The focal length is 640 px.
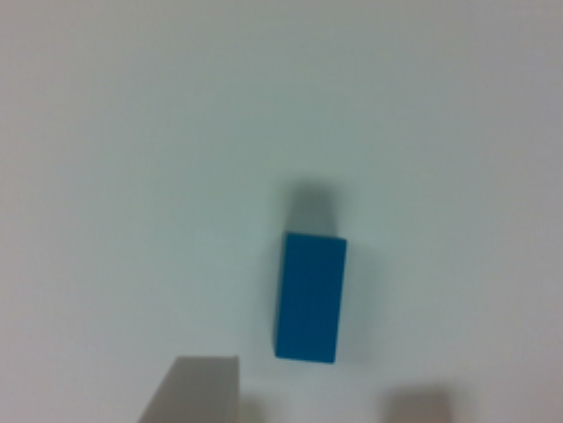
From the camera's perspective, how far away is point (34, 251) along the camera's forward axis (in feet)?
1.08

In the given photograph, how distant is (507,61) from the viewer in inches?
13.10

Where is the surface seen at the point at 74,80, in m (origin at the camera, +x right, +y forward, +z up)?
(-0.106, 0.327, 0.067)

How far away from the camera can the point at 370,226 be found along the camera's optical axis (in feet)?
1.10

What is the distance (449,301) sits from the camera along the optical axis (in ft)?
1.10

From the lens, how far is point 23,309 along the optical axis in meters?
0.33

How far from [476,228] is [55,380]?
9.16 inches

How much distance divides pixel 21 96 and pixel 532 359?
29.7 cm

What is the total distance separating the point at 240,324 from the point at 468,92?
168 millimetres

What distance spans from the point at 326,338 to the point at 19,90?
19.9cm

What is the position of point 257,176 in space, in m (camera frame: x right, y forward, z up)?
(-0.012, 0.332, 0.018)

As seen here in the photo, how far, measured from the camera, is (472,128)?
33.4 centimetres

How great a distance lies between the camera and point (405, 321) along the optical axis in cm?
33.7

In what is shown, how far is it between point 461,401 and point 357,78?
0.18 meters

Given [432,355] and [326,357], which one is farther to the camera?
[432,355]

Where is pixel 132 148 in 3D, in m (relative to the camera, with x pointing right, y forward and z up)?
(-0.077, 0.329, 0.032)

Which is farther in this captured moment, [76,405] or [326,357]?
[76,405]

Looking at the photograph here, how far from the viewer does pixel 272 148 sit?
0.33m

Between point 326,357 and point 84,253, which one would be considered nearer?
point 326,357

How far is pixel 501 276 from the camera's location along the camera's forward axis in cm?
33.7

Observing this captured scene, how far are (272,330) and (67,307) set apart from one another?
0.350 ft
